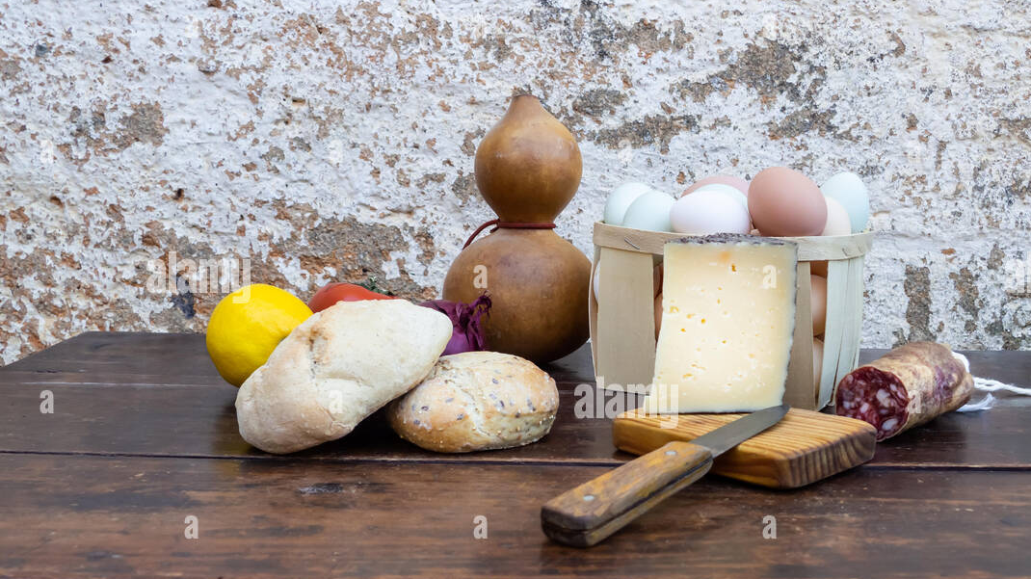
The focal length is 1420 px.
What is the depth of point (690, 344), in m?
0.860
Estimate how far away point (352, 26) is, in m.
1.256
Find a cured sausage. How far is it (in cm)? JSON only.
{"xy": [905, 388], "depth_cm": 86.3}
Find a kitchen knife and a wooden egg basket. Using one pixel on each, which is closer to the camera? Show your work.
Kitchen knife: at (643, 482), depth ≈ 70.6 cm
Wooden egg basket: at (638, 319), depth ≈ 92.4 cm
Compare the depths: 70.6 < 92.4
Closer to the camera: kitchen knife
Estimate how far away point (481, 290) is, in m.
0.990
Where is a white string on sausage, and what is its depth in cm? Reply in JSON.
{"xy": [998, 386], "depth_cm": 99.2}
